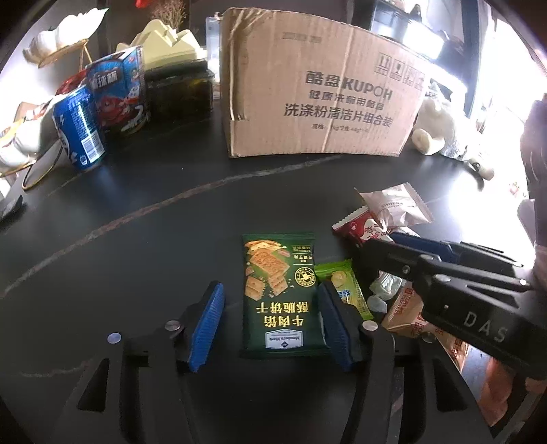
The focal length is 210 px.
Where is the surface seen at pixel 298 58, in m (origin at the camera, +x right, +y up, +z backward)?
(0.023, 0.143, -0.127)

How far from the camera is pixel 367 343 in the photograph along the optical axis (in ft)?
0.21

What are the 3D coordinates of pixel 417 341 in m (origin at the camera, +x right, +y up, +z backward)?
(0.058, -0.043, -0.060)

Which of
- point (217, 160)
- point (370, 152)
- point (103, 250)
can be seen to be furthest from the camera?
point (370, 152)

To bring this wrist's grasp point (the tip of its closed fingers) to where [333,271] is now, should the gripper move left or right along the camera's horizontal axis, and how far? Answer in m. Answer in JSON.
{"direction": "right", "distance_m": 0.041}

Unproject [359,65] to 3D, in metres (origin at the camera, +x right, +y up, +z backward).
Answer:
(0.082, 0.154, -0.135)

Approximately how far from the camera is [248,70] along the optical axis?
0.13 m

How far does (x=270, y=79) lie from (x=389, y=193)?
5.47 inches

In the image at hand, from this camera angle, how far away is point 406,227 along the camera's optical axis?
0.15 meters

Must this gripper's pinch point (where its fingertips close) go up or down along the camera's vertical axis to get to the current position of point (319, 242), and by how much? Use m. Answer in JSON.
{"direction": "up", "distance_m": 0.027}

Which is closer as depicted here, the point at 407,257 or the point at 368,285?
the point at 407,257

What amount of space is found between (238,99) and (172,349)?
178mm

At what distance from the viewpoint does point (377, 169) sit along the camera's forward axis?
0.23 metres

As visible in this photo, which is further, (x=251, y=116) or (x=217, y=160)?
(x=217, y=160)

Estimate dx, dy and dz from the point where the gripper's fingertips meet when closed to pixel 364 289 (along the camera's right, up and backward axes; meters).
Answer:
(0.068, -0.006, -0.006)

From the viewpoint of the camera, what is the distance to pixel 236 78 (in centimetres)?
13.4

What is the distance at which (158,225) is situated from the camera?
0.15 m

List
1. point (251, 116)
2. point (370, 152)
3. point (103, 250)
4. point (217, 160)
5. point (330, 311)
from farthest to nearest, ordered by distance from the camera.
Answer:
point (370, 152) → point (217, 160) → point (251, 116) → point (103, 250) → point (330, 311)

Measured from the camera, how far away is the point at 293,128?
7.32 inches

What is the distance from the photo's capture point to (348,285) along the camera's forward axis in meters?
0.13

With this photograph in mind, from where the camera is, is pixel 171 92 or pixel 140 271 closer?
pixel 140 271

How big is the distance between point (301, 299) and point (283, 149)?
153 millimetres

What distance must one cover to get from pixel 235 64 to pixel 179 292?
174 millimetres

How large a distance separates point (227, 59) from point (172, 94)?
175mm

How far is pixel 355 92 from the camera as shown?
159mm

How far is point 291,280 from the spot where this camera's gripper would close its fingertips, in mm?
15

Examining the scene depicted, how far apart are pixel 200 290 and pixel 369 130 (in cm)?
23.3
